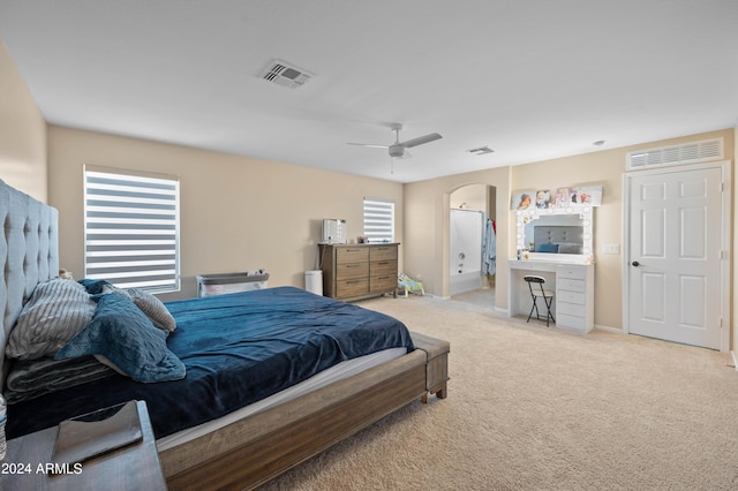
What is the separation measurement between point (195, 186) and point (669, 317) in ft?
21.0

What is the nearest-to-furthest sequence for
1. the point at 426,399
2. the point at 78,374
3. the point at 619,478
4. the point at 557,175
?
the point at 78,374 < the point at 619,478 < the point at 426,399 < the point at 557,175

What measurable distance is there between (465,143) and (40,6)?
12.6 ft

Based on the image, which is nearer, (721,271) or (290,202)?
(721,271)

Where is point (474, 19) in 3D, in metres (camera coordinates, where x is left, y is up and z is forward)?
(-0.59, 1.27, 1.75)

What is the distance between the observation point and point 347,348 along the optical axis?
2.08 m

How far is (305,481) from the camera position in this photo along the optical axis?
1732 mm

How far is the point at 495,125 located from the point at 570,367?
263cm

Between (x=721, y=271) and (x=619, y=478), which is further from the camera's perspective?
(x=721, y=271)

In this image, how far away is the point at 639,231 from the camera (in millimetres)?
4121

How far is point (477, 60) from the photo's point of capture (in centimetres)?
216

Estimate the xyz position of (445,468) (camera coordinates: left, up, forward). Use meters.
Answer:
(-0.44, -1.29, 1.82)

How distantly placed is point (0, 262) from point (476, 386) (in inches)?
122

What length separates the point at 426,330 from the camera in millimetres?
4402

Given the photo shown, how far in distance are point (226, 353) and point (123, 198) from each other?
326cm

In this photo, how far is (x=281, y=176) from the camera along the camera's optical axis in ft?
17.2

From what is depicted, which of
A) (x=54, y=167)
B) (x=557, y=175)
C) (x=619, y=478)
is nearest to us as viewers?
(x=619, y=478)

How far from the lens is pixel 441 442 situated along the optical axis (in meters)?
2.05

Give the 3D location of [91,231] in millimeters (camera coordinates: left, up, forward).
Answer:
(3238, 168, 3666)

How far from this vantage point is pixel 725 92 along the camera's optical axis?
103 inches

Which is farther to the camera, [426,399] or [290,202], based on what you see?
[290,202]

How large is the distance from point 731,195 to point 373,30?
171 inches

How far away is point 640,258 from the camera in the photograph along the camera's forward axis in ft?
13.5
